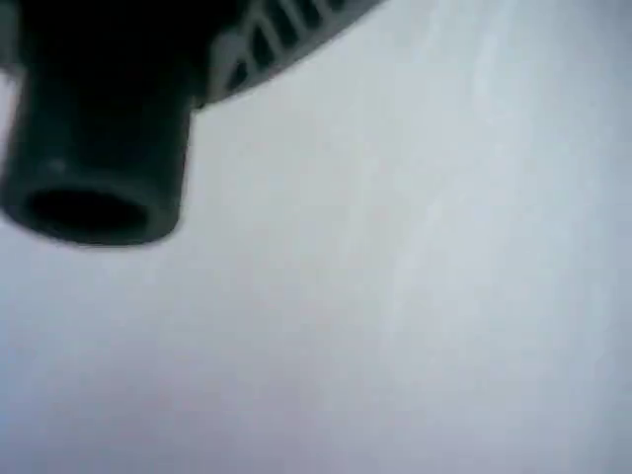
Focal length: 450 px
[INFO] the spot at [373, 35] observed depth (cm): 21.8
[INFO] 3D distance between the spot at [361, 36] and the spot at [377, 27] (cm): 0.8
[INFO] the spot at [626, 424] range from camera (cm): 22.2
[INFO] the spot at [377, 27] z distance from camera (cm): 21.7
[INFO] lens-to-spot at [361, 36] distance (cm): 21.9
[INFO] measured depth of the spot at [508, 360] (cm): 22.6
